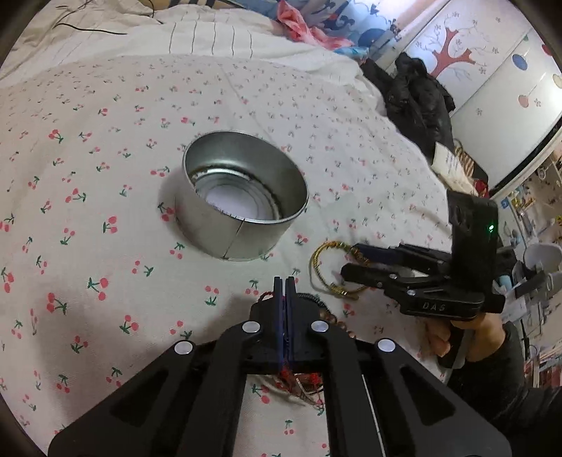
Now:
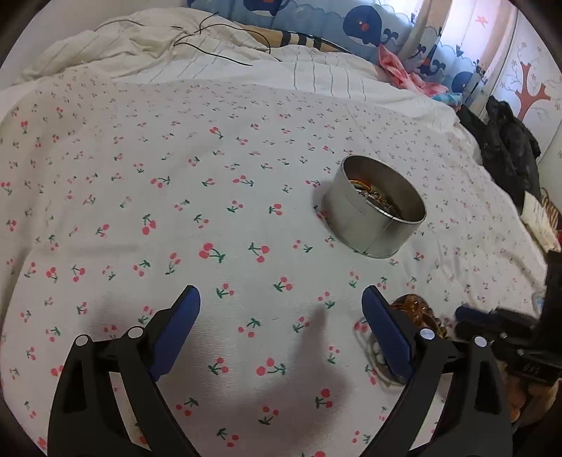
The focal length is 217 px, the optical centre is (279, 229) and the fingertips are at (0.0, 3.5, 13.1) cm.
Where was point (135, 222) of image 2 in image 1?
out of view
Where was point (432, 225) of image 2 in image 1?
[319, 197]
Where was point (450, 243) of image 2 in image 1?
[342, 215]
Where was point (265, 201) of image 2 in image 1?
[99, 217]
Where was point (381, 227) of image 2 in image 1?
[234, 231]
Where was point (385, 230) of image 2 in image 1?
[239, 234]
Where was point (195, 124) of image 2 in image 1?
[39, 129]
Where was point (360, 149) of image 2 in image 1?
[229, 113]
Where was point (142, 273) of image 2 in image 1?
out of view
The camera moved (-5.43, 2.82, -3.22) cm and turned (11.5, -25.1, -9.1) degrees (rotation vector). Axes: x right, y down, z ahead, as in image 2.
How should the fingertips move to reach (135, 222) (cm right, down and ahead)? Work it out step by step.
Same point in image 1: out of view, so can't triangulate
Depth ≈ 14.8 cm
Right of the camera ≈ -11.6 cm
Down from the camera ≈ -0.5 cm
From the fingertips = (right, down, depth) - fingertips = (-11.6, -0.5, 14.8) - (0.0, 3.5, 13.1) = (-11.6, -4.0, 1.7) cm
Would closing now pinch that exact spot? no
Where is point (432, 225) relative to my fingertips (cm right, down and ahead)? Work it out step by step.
Same point in image 1: (319, 197)
Lens distortion: large, but it has little effect on this depth
Corrected for the turn = (319, 197) rotated by (-11.5, 25.1, 9.1) degrees = (435, 256)
Parallax in y = 256 - 225 = 31 px
Pixels from centre = 256 - 229 = 27 px
Depth = (focal length × move down - pixels from centre × move ahead) / parallax = (217 × 2.82 - 27 × (-3.22)) / 31 = (611.94 - (-86.94)) / 31 = 698.88 / 31 = 22.5 cm
Right of the camera ≈ 19.4 cm
Down from the camera ≈ -0.4 cm
From the fingertips = (right, down, depth) - fingertips = (19.4, -0.4, 22.5) - (0.0, 3.5, 13.1) = (19.4, -3.9, 9.4) cm
Would closing now pinch that exact spot? no
